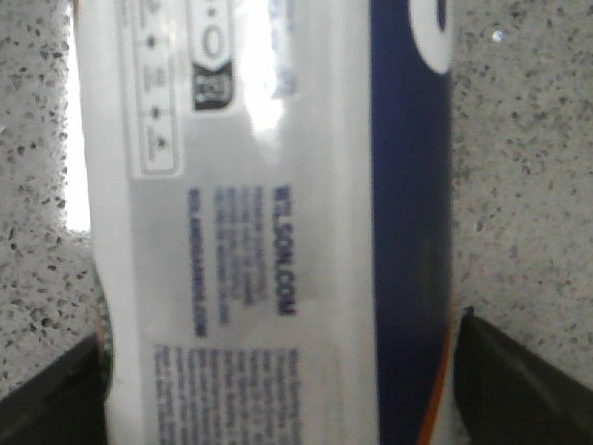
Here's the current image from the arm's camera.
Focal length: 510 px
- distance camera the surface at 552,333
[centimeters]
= 16.7
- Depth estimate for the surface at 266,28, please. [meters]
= 0.069
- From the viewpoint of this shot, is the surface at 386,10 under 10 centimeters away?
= Yes.
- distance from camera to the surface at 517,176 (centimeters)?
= 15.8
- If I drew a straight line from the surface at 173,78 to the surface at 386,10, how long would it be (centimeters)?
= 3.1
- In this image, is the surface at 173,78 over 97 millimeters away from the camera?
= No.
